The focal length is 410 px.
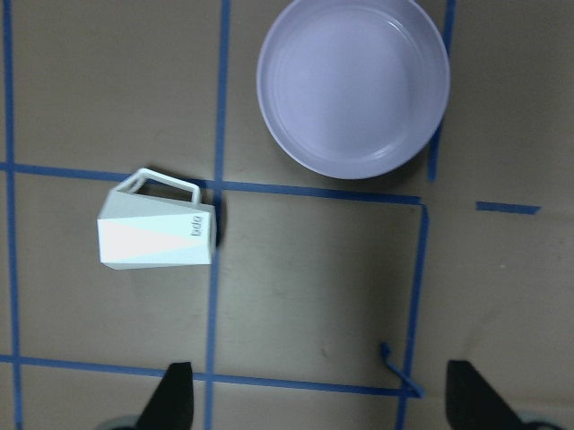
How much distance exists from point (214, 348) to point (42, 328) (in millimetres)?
213

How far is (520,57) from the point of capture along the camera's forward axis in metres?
0.448

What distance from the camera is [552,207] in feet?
1.556

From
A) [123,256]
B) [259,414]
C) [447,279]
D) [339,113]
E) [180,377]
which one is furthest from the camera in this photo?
[259,414]

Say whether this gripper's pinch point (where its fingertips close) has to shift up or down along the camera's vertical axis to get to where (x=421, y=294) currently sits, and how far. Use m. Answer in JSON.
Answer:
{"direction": "down", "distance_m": 0.037}

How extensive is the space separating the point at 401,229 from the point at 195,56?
302 mm

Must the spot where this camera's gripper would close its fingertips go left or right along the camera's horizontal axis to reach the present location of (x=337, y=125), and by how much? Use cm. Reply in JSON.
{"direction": "right", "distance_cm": 4.0}

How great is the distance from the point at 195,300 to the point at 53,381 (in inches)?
8.36

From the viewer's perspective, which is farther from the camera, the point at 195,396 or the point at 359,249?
the point at 195,396

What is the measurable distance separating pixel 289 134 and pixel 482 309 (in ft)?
1.014

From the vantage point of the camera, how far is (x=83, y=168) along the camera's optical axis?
47.6 centimetres

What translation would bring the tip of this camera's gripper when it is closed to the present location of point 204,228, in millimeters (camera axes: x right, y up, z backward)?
(-100, 44, -263)

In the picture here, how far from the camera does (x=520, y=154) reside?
1.526ft

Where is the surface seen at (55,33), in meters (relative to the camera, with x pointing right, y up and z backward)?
(-0.259, 0.199, -0.453)

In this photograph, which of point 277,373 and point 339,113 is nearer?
point 339,113

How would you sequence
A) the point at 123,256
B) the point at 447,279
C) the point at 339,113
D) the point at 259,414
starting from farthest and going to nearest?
the point at 259,414 > the point at 447,279 > the point at 339,113 > the point at 123,256

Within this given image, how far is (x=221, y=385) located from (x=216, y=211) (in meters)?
0.219

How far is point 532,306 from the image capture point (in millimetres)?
494

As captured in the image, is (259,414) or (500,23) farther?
(259,414)

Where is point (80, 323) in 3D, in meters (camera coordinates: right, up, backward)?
(-0.257, -0.134, -0.506)

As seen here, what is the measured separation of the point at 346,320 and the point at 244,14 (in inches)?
14.43

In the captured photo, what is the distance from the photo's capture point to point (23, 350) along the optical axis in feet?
1.683

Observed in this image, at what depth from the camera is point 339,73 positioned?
45.1 centimetres

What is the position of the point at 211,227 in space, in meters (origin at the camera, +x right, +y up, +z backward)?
(-0.085, -0.014, -0.441)

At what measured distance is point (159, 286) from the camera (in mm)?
497

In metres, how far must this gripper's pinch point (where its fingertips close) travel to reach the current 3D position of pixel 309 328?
0.351

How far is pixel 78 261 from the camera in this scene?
1.621ft
